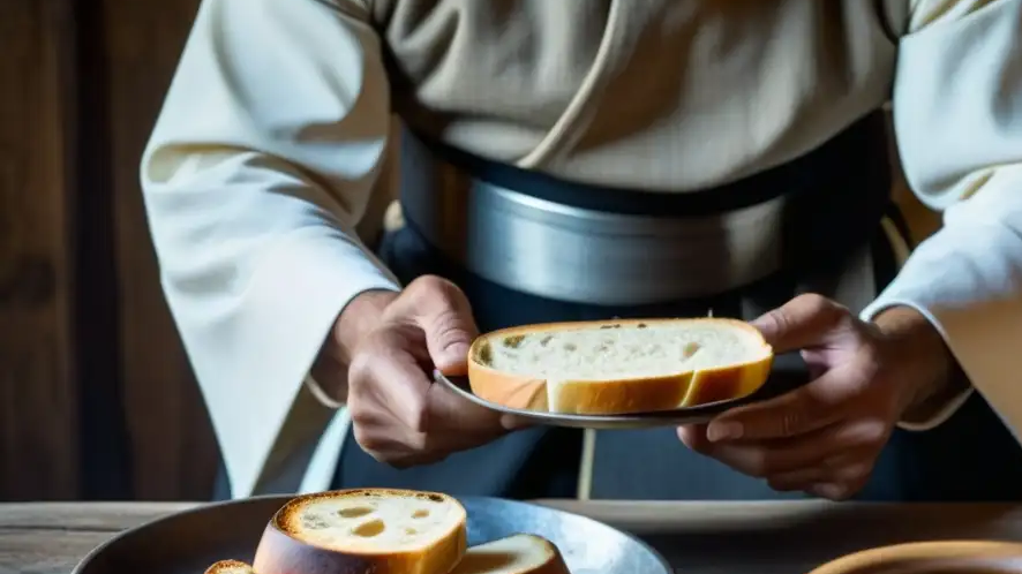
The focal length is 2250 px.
Input: So how far away from us is the slice of bread at <620, 365> in this picture? Roughly is fine.
Output: ~4 feet
Input: Find the depth of the dark belt. Roughly is fine.
Output: ~5 feet
Input: Along the viewing direction, how far away is pixel <1001, 467>? Roughly is fine.
Output: ~5 feet
Input: Say which is nearer to the lens: pixel <641, 335> or pixel <885, 50>.
Output: Pixel <641, 335>
Input: Tell me the distance from the camera to pixel <775, 194>. Roughly is fine.
Output: ~5 feet
Input: Could you work out the distance between the dark belt at <645, 221> and the slice of bread at <620, 365>? Roughly is fine.
Output: ~1 foot
